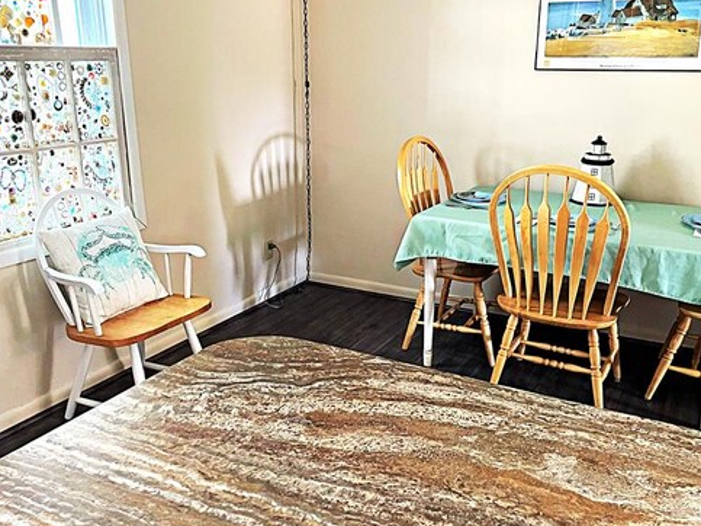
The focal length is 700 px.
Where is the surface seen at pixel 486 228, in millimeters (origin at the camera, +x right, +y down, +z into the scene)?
(553, -138, 2797)

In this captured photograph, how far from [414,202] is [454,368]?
2.65ft

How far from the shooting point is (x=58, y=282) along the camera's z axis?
2.52 m

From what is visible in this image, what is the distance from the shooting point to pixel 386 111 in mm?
3893

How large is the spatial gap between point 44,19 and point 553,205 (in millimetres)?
2204

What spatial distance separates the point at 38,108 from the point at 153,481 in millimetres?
1991

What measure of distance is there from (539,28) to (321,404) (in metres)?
2.68

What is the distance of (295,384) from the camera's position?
4.56ft

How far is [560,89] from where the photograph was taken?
339 centimetres

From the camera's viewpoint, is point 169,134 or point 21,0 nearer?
point 21,0

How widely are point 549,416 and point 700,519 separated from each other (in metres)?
0.32

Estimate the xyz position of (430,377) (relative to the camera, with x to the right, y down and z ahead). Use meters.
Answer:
(0.16, 0.23, 1.43)

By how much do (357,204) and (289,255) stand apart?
520mm

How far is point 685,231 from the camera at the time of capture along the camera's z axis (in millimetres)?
2670

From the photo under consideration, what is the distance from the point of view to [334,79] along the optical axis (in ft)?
13.1

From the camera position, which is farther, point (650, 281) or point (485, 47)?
point (485, 47)

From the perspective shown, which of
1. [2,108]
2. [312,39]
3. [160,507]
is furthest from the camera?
[312,39]

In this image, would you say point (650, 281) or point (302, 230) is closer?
point (650, 281)

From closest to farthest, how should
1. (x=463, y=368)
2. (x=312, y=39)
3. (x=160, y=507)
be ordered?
(x=160, y=507) < (x=463, y=368) < (x=312, y=39)

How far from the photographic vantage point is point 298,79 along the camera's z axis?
4032mm

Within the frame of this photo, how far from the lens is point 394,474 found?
1.10m

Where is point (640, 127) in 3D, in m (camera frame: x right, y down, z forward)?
(1.38, -0.65, 3.26)

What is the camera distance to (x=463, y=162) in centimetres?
374
